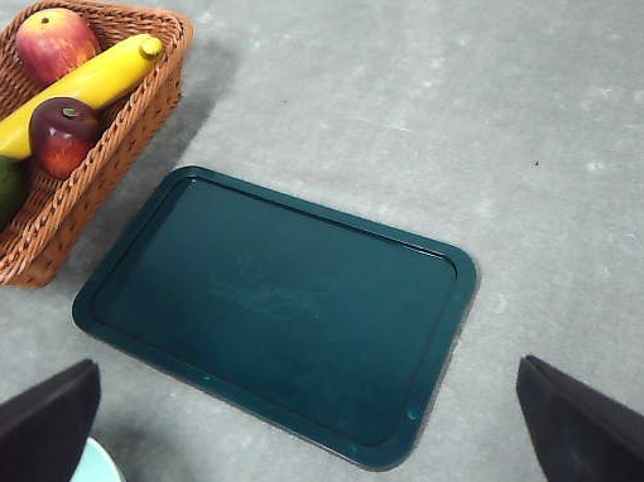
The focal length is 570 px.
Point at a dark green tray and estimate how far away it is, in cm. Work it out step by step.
Position in the image: (273, 311)
Endpoints: (230, 403), (324, 207)
Size in the image = √((324 − 230)² + (403 − 207)²) = 217 px
Actual size ≈ 16.2 cm
Distance from the camera = focal length × actual size ÷ size in the image = 570 × 16.2 ÷ 217 = 42.6 cm
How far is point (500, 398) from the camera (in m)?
0.35
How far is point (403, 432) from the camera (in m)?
0.34
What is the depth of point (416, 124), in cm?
48.4
